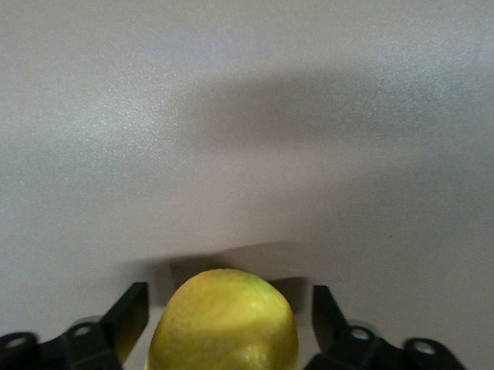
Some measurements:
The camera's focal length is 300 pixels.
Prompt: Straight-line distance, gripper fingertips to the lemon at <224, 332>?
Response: Approximately 6.4 centimeters.

